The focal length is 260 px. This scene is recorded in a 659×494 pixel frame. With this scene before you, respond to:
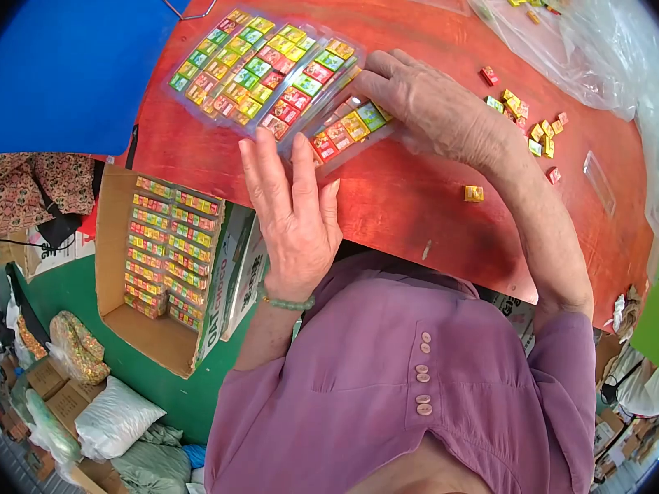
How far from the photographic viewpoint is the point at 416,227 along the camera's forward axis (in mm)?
270

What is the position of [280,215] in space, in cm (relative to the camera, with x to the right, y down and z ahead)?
(-4.2, -2.7, 21.5)

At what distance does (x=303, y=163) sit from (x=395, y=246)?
0.460ft

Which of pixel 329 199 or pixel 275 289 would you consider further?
pixel 275 289

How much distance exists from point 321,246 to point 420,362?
6.06 inches

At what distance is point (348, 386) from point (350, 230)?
15.9cm

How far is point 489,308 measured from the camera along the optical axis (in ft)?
0.856

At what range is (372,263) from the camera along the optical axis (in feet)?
1.331

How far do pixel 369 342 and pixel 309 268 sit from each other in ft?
0.312

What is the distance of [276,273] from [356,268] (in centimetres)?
17.7

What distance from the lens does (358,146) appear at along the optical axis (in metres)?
0.218

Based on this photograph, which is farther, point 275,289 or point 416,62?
point 275,289

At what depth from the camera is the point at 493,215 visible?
0.852 ft

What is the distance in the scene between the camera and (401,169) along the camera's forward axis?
25.9cm

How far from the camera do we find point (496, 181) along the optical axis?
16.3cm

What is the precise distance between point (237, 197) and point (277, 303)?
4.93 inches

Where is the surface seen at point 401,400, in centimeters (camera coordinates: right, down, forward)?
(6.0, 13.0, 18.1)

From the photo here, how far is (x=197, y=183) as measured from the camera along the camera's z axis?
269 millimetres

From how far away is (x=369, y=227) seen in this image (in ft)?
0.892

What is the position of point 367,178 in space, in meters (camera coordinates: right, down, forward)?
(0.040, -0.073, 0.262)
